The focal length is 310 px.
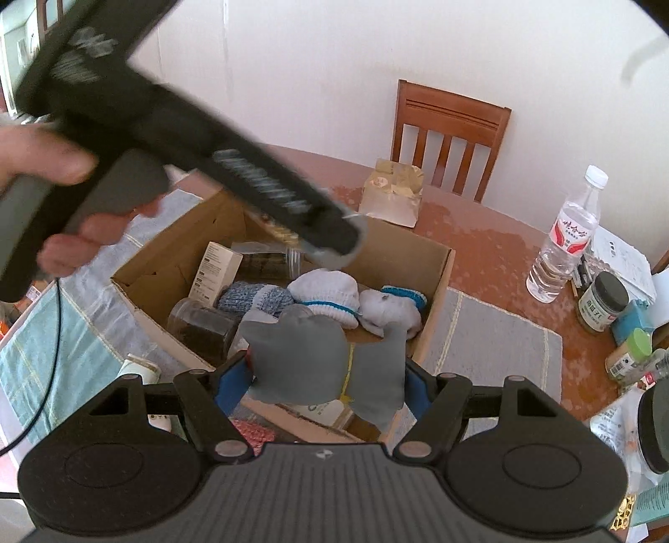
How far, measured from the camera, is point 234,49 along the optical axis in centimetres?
100.5

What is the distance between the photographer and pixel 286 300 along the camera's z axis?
33.4 cm

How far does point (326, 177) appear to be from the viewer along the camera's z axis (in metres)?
0.593

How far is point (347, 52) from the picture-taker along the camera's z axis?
86.3cm

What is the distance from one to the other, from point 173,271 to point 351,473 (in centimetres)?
34.6

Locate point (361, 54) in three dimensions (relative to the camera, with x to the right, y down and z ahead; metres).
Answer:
(0.132, -0.801, 0.852)

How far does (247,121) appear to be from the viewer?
1.254 metres

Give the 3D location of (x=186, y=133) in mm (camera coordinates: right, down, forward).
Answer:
(-36, -40, 69)

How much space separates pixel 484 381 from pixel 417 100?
905 mm

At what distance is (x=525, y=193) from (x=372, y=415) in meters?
1.126

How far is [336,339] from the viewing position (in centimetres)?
11.9

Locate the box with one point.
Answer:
[439,288]

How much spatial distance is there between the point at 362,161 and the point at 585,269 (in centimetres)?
92.7

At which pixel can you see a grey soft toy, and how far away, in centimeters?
(317, 359), 11.8 centimeters

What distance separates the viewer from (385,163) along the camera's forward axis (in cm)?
50.6

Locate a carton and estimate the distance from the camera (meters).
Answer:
(215,271), 0.345 meters

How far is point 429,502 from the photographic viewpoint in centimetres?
4.0

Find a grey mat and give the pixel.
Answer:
(493, 346)

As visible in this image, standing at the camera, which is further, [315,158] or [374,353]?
[315,158]

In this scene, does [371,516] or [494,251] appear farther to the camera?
[494,251]

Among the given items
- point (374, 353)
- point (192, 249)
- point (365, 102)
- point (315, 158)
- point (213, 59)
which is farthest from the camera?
point (213, 59)
